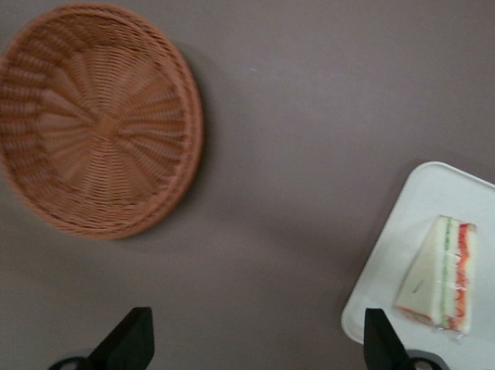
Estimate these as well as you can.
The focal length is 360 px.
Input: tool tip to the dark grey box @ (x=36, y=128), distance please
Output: Not found
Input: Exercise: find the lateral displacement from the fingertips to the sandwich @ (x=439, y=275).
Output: 18.4 centimeters right
